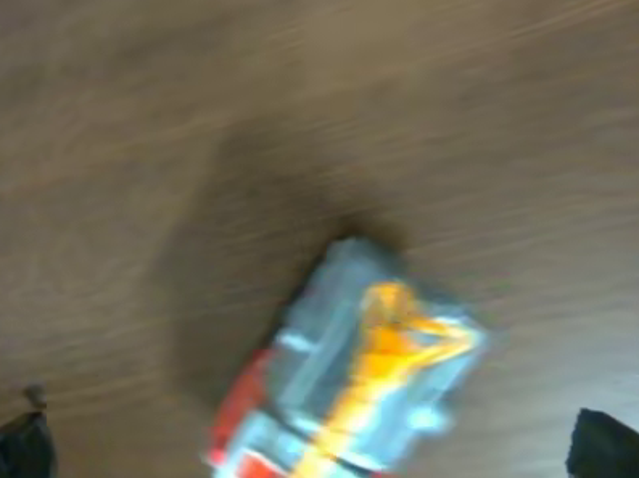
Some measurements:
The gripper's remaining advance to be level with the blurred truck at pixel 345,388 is 54 millimeters.
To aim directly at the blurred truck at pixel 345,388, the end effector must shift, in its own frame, down.
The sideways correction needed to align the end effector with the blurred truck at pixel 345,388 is 14 millimeters right.
